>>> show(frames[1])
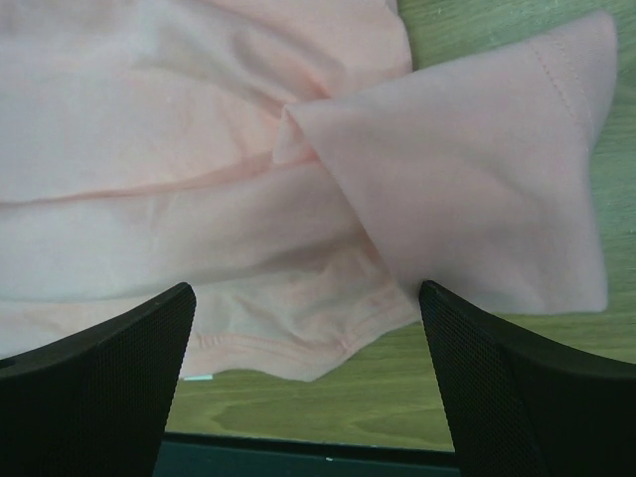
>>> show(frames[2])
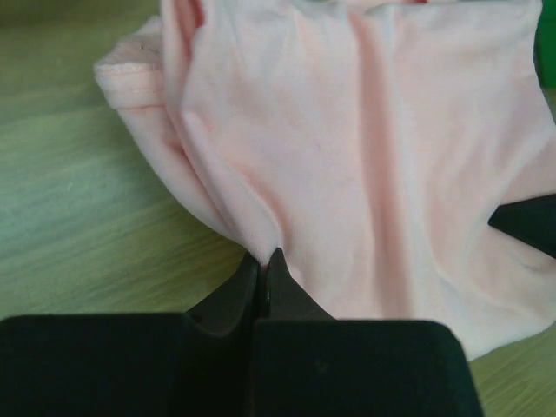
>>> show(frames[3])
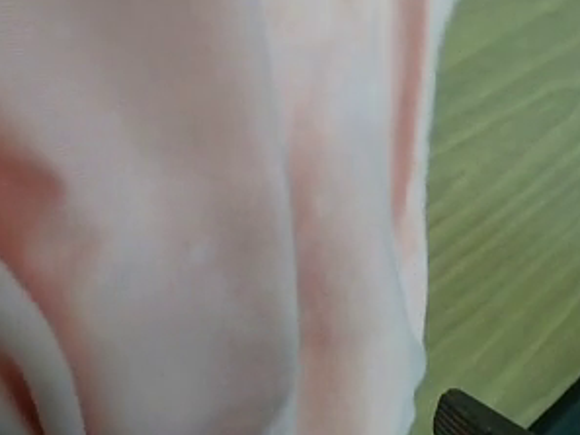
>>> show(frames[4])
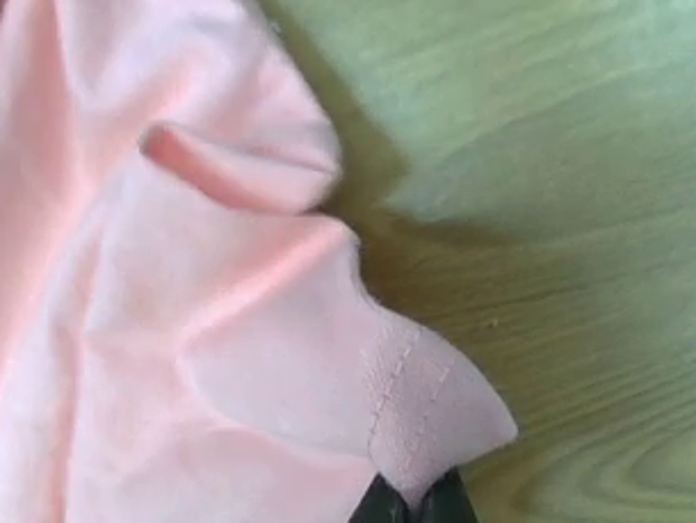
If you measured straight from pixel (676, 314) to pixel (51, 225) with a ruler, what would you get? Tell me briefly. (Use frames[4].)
5.6 in
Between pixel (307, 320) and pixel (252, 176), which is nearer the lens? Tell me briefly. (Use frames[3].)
Pixel (252, 176), I think.
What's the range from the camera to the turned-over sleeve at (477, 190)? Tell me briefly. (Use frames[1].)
It's roughly 5.8 in from the lens.
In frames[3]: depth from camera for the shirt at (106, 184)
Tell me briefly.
Approximately 5.2 in.
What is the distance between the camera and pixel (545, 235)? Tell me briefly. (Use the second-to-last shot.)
It's roughly 10.6 in from the lens.
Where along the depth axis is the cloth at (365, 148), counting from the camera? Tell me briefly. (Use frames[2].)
Its depth is about 6.8 in.
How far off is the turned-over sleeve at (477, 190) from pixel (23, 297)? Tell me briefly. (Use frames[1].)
Roughly 13.1 in.
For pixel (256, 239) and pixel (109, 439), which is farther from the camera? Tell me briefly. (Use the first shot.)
Looks like pixel (256, 239).
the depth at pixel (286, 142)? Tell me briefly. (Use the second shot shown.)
Maybe 6.0 in.
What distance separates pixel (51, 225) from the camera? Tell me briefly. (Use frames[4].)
It's roughly 8.5 in from the lens.
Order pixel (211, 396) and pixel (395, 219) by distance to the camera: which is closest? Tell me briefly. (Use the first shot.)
pixel (395, 219)
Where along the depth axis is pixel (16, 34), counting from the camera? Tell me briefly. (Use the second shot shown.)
Maybe 5.8 in.
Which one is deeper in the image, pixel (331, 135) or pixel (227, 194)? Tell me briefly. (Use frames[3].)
That's pixel (331, 135).
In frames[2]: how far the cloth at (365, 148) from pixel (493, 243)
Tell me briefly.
I get 3.6 in.
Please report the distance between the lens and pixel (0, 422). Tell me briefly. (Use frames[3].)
Pixel (0, 422) sits about 4.9 in away.
